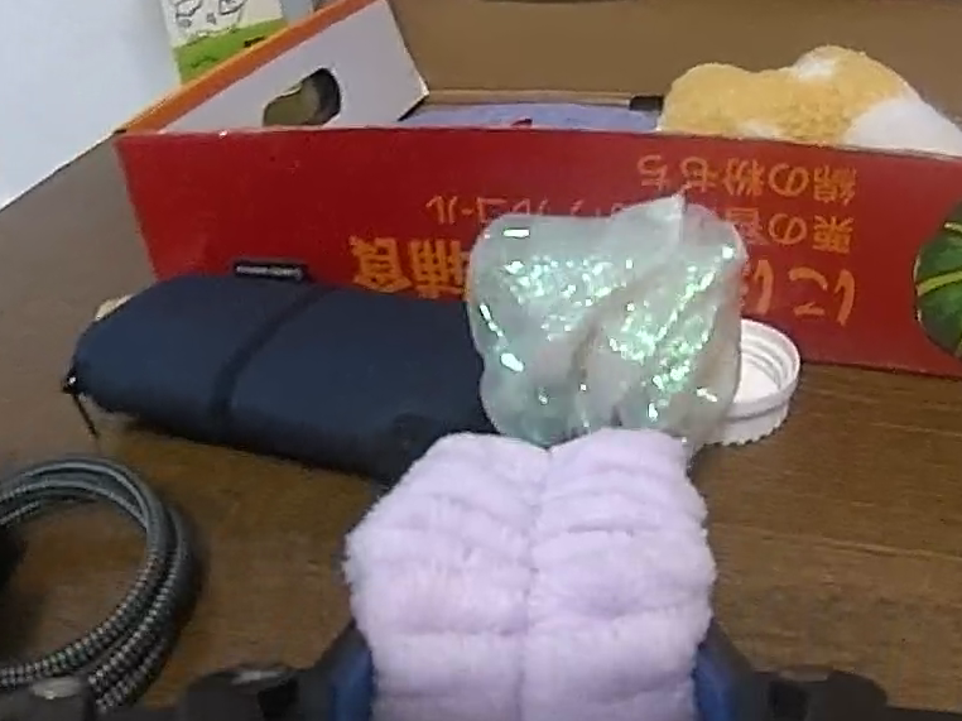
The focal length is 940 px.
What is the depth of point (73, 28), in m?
0.73
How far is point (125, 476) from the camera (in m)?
0.23
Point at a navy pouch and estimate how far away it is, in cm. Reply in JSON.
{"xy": [337, 378], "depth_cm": 23.3}
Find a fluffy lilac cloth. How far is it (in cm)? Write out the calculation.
Position in the image: (533, 594)
Edges: (373, 655), (694, 655)
Size in pixels = 694 - 373 = 321 px
Physical size: about 4.0 cm
Distance = focal length * physical size / size in pixels = 940 * 4.0 / 321 = 11.7 cm
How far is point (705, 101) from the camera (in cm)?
32.3
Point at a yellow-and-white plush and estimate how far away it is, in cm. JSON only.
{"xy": [835, 99], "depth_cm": 31.5}
